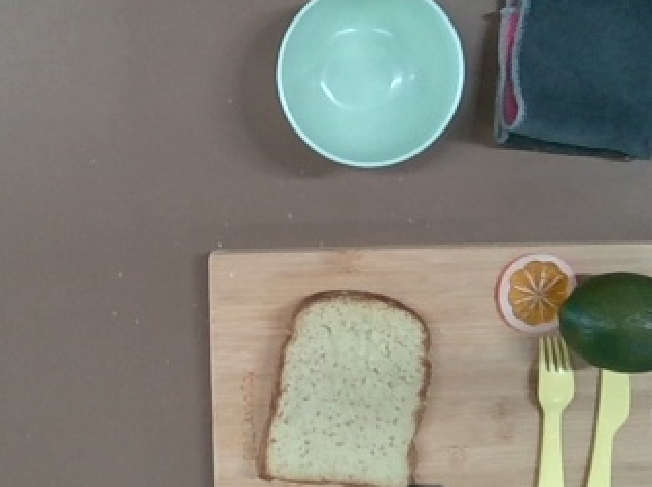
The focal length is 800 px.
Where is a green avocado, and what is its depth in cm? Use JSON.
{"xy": [626, 323], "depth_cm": 51.2}
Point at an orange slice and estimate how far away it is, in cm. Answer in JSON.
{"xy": [535, 284], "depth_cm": 56.2}
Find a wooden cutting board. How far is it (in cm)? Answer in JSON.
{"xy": [480, 428], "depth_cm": 58.3}
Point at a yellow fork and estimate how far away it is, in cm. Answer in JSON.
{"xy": [552, 354], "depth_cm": 56.8}
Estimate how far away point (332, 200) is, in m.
0.574
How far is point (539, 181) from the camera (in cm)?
57.1
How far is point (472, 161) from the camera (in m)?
0.570
